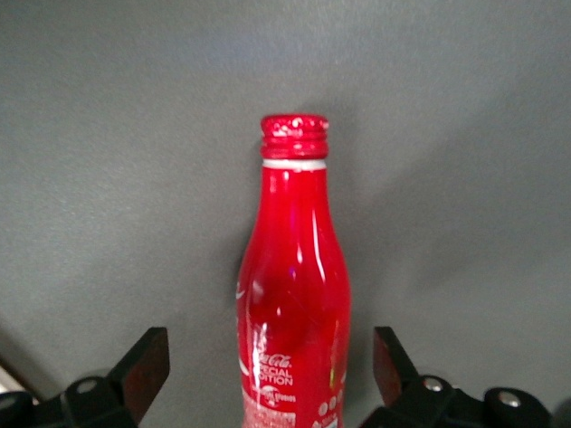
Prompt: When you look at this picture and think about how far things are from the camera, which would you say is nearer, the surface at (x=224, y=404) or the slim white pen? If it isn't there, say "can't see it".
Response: can't see it

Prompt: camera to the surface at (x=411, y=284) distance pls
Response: I'd estimate 18.1 cm.

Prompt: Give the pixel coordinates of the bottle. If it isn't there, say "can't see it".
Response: (x=294, y=322)

